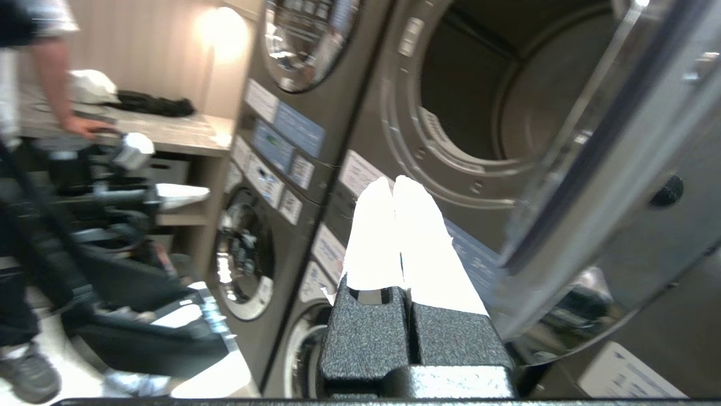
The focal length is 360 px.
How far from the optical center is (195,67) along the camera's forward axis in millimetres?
1864

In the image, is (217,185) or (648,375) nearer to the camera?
(648,375)

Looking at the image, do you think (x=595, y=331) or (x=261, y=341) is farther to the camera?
(x=261, y=341)

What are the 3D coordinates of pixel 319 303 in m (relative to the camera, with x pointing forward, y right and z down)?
(1.066, -0.125, 0.288)

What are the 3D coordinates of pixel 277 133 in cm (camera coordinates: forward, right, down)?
(125.7, -29.2, -24.2)

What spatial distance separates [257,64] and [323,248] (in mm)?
772

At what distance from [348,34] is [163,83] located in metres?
1.250

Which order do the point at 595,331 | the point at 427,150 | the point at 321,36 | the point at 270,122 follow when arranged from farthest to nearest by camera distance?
the point at 270,122 > the point at 321,36 > the point at 427,150 > the point at 595,331

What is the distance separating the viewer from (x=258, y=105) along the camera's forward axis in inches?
53.43

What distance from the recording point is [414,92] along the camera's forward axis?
0.860m

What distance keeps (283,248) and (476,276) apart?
743 mm

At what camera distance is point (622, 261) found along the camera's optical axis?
1.731 feet

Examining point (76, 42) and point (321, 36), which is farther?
point (76, 42)

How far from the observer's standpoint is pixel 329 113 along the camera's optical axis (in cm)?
106.1

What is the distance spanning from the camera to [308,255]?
1.125 meters

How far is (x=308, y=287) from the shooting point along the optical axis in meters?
1.111

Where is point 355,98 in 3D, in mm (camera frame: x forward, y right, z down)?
(1018, -19, -292)

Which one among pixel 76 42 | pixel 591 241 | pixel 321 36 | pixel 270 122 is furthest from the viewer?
pixel 76 42

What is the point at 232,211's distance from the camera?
5.126 feet

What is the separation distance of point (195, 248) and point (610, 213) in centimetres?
184.1

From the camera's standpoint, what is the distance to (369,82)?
0.982m

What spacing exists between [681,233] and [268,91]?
119.8 cm

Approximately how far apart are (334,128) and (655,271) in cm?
81.1
